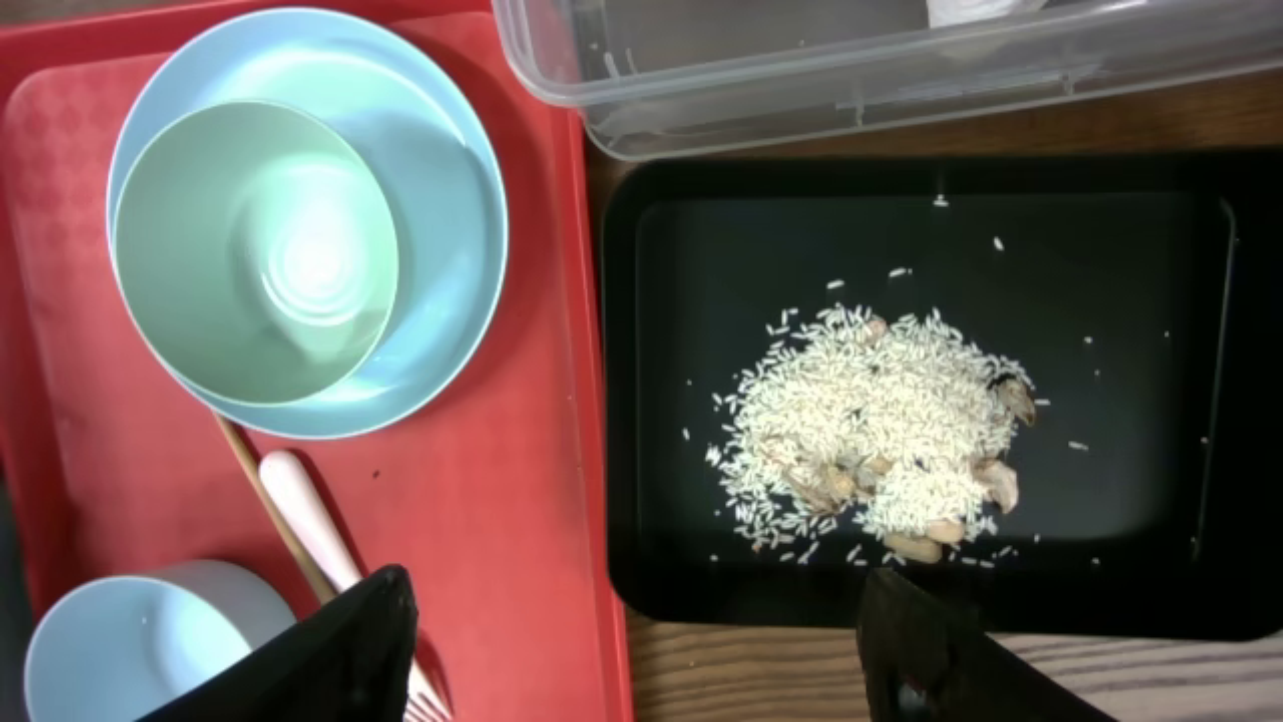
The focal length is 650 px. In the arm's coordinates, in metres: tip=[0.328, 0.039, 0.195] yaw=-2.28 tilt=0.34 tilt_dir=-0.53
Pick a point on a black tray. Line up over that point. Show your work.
Black tray: pixel (682, 402)
Going straight down, the gripper lands at: (665, 393)
Offset right in the picture ~ 0.008 m
Offset up in the picture ~ -0.003 m
Picture right, in the arm's axes = (cos(yaw), sin(yaw)) = (cos(-2.28), sin(-2.28)) = (-0.651, -0.759)
Picture up, in the arm's axes = (-sin(yaw), cos(yaw)) = (0.759, -0.651)
Move = offset right * picture right + offset up * picture up = 0.008 * (-0.651, -0.759) + (-0.003) * (0.759, -0.651) = (-0.007, -0.004) m
Target = tip + move = (0.328, 0.039) + (-0.007, -0.004) = (0.321, 0.035) m
Distance to move = sqrt((-0.007)**2 + (-0.004)**2) = 0.008 m
Lined up already (within 0.02 m)? 0.008 < 0.02, so yes
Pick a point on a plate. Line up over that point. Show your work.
Plate: pixel (452, 201)
Going straight down, the gripper lands at: (665, 393)
Offset right in the picture ~ -0.096 m
Offset up in the picture ~ 0.085 m
Picture right, in the arm's axes = (cos(yaw), sin(yaw)) = (cos(-2.28), sin(-2.28)) = (-0.651, -0.759)
Picture up, in the arm's axes = (-sin(yaw), cos(yaw)) = (0.759, -0.651)
Move = offset right * picture right + offset up * picture up = -0.096 * (-0.651, -0.759) + 0.085 * (0.759, -0.651) = (0.127, 0.018) m
Target = tip + move = (0.328, 0.039) + (0.127, 0.018) = (0.455, 0.057) m
Distance to move = sqrt(0.127**2 + 0.018**2) = 0.128 m
Lined up already (within 0.02 m)? 0.128 >= 0.02, so no
